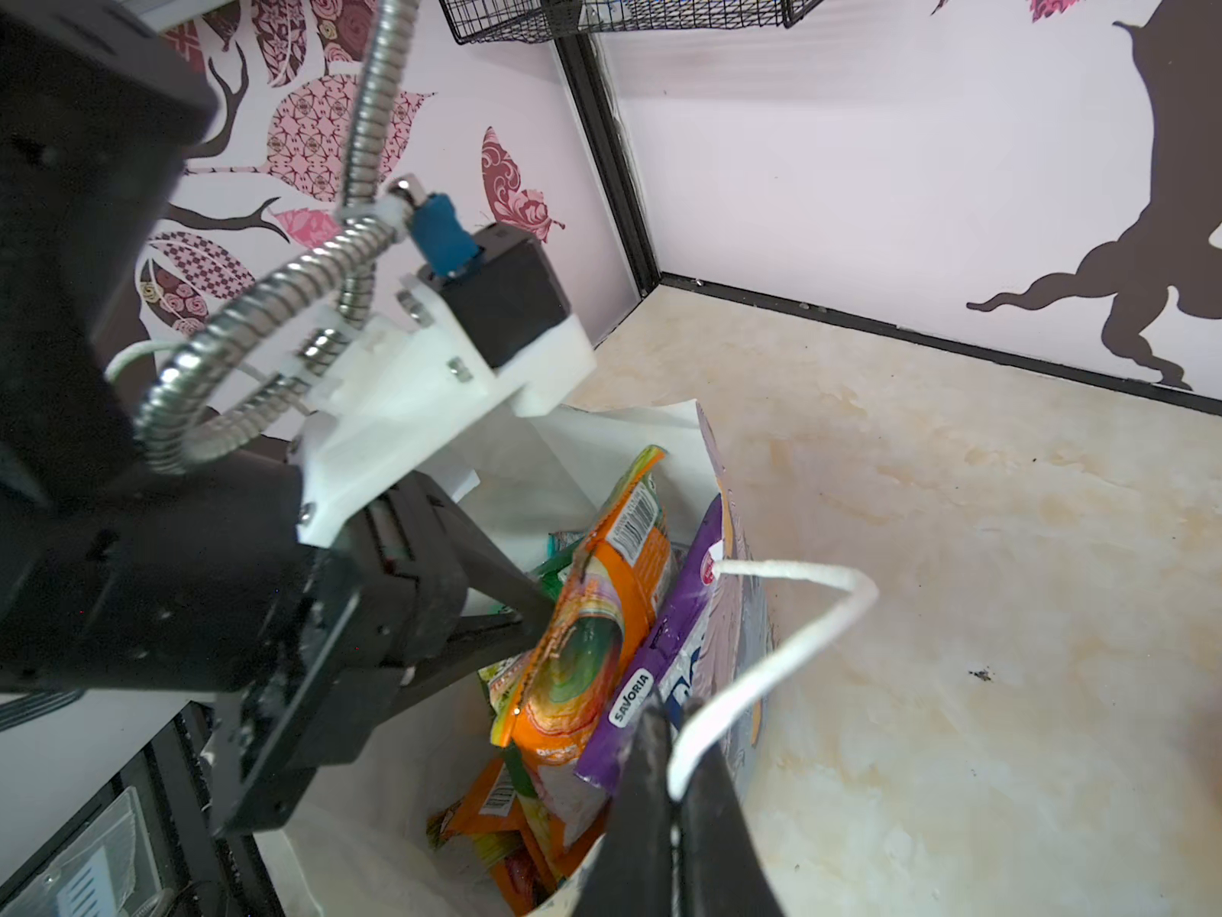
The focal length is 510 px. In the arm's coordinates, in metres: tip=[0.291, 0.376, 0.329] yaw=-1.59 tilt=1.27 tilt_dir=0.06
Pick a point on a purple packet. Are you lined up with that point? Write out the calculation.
Purple packet: pixel (661, 666)
Spot straight below the gripper: (807, 907)
Error right in the picture ≈ -0.034 m
Error up in the picture ≈ 0.061 m
Picture right, in the arm's axes = (cos(yaw), sin(yaw)) = (cos(-1.59), sin(-1.59)) = (-0.019, -1.000)
Picture up, in the arm's axes = (-sin(yaw), cos(yaw)) = (1.000, -0.019)
Move = error right × picture right + error up × picture up = -0.034 × (-0.019, -1.000) + 0.061 × (1.000, -0.019) = (0.062, 0.033) m
New position = tip + move = (0.291, 0.376) + (0.062, 0.033) = (0.353, 0.409) m
Distance to move = √(0.062² + 0.033²) = 0.070 m
Lined up (within 0.02 m)? 0.070 ≥ 0.02, so no
